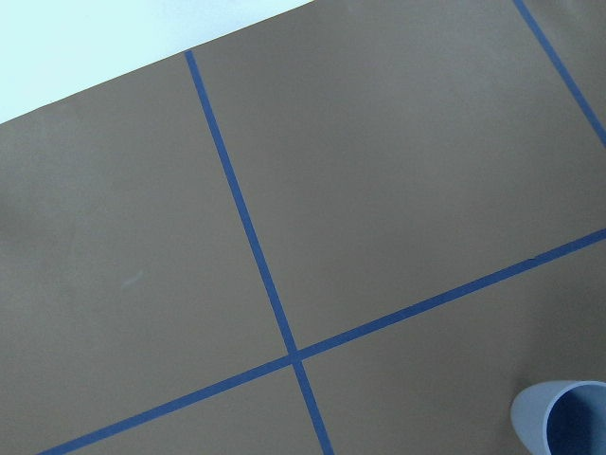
### Say the depth of the spot at column 593, row 28. [mm] Leave out the unit.
515

### Measure the straight-line distance from the spot at column 510, row 36 to the spot at column 329, row 70. [mm] Leave out the unit.
218

### The spot at column 510, row 36 — depth, in mm? Leave out the unit.
523

### Depth reading at the spot at column 573, row 101, in mm? Leave out the unit.
497

### Give me the depth of the spot at column 128, row 228. [mm] Leave out the unit.
506

### Between the spot at column 521, row 271 and the spot at column 573, row 101, what's the distance, in mm? Leave out the unit.
208

### distance camera the spot at column 329, row 70
[mm] Leave out the unit.
533

### Distance between the spot at column 442, row 203 and the spot at column 593, row 28 please
[mm] Leave out the unit.
283

